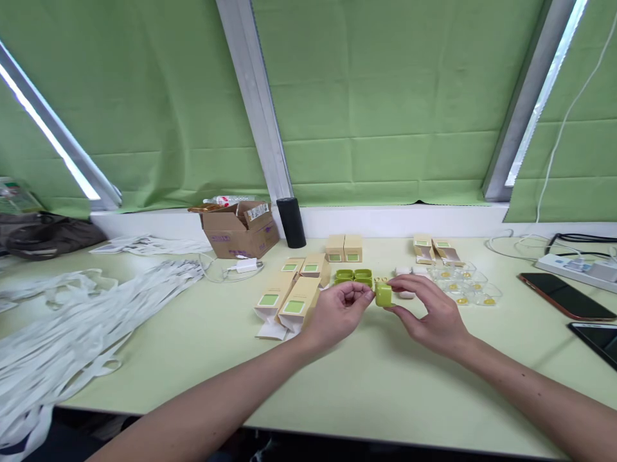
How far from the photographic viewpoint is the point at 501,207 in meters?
0.597

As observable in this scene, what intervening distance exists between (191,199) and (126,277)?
449 mm

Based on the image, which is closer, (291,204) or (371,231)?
(291,204)

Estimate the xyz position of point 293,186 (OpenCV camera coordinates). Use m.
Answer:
(-0.054, -0.229, 0.802)

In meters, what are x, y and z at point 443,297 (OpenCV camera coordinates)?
(0.181, 0.119, 0.253)

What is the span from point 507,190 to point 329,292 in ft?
2.542

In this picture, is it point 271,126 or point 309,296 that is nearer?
point 309,296

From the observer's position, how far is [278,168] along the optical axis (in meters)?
0.735

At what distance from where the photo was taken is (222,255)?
714 millimetres

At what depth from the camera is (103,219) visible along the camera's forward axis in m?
1.030

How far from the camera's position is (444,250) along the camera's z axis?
21.44 inches

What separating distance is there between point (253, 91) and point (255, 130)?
128mm

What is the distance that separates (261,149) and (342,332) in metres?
0.726

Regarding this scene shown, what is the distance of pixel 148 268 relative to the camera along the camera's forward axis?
0.718 meters

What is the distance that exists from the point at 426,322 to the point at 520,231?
683 millimetres

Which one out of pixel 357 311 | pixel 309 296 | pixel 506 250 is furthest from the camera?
pixel 506 250

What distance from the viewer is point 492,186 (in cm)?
61.2

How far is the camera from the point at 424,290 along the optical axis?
0.849ft

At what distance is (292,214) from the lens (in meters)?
0.677

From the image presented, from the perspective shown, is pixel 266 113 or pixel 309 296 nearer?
pixel 309 296

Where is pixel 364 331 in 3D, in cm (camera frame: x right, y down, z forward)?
(9.9, 23.4, 35.4)

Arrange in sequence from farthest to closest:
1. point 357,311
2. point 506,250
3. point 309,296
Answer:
point 506,250
point 309,296
point 357,311

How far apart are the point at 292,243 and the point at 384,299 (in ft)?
1.574
